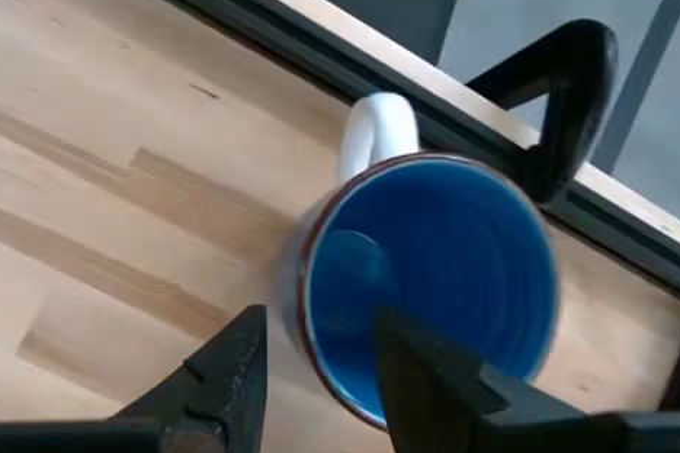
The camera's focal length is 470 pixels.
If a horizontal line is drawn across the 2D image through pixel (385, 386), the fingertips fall above it.
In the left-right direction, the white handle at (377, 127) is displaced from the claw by 2.4 centimeters to the right.
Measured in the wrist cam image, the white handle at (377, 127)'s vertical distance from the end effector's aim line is 3.6 centimeters up.
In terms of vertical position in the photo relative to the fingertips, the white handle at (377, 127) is further up.
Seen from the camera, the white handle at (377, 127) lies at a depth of 16.6 centimeters.
